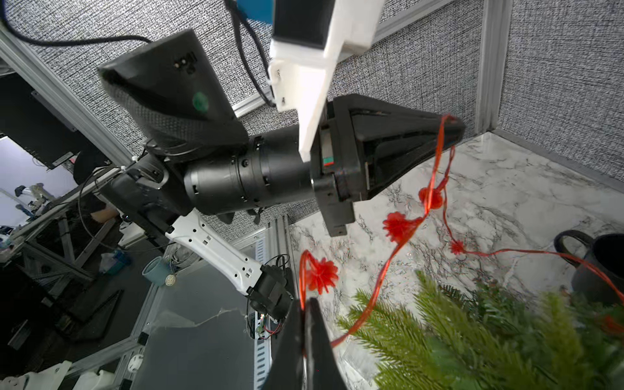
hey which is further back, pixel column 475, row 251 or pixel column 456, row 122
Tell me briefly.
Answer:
I think pixel column 475, row 251.
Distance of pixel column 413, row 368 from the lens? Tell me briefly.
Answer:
That's 18.8 cm.
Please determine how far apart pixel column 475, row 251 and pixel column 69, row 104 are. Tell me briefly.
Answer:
Roughly 97.3 cm.
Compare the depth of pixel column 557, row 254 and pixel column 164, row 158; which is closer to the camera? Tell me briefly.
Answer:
Pixel column 164, row 158, I think.
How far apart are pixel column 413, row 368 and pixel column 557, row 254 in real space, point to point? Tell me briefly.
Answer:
Around 44.8 cm.
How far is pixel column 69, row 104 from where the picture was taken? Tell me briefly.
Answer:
50.5 cm or so.
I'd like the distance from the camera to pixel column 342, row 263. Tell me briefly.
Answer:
Close to 59.1 cm.
